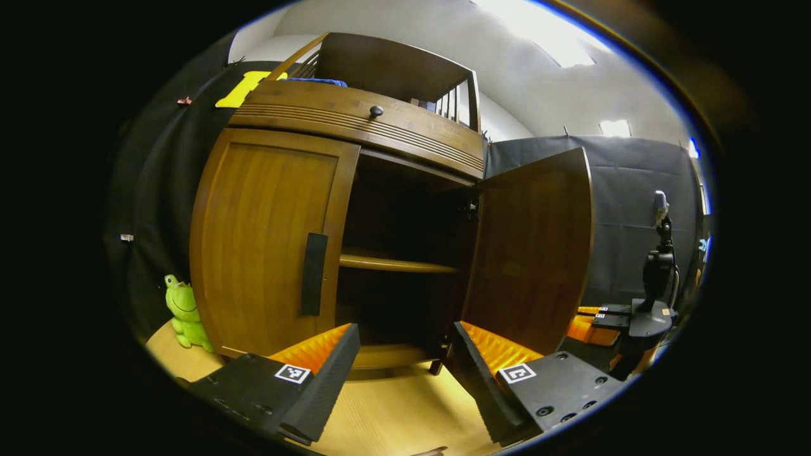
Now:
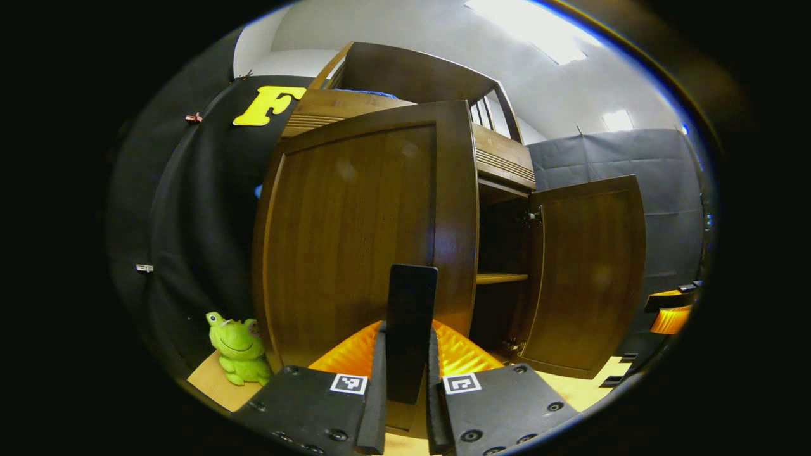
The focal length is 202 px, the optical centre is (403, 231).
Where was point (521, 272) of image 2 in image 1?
[456, 265]
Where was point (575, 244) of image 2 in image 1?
[515, 240]
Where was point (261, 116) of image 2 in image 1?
[240, 98]
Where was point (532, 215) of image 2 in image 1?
[472, 206]
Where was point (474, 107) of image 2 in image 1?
[445, 97]
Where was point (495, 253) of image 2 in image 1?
[436, 242]
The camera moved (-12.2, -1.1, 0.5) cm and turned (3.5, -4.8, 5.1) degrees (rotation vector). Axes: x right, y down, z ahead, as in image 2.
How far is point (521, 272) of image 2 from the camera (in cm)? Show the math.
In image 1: (456, 265)
Lens distortion: too large to triangulate
Depth ≈ 42.3 cm
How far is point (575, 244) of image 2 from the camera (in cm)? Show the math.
In image 1: (515, 240)
Lens distortion: too large to triangulate
Depth ≈ 30.6 cm
